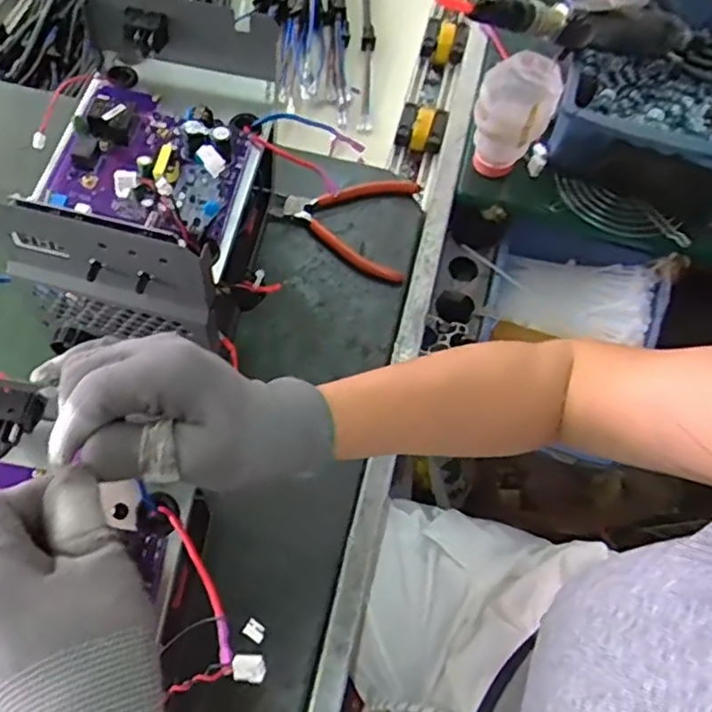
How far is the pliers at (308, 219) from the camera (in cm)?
61.7
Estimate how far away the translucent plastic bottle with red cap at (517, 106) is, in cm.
60.5
